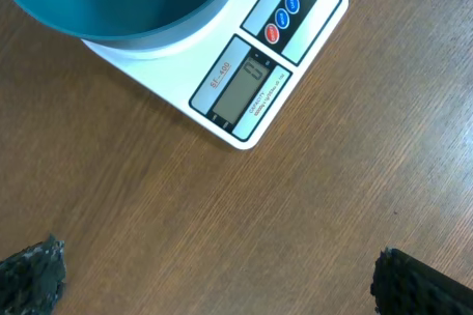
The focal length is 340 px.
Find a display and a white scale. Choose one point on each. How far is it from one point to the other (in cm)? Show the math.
Display: pixel (250, 77), depth ≈ 26.6 cm
White scale: pixel (225, 74), depth ≈ 26.6 cm
Difference in the image plane ≈ 2.0 cm
Depth difference = 26.6 - 26.6 = 0.0 cm
Distance = √(difference in the image plane² + depth difference²) = √(2.0² + 0.0²) = 2.0 cm
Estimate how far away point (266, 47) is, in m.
0.27
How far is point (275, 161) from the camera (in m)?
0.28
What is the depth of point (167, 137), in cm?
28.6
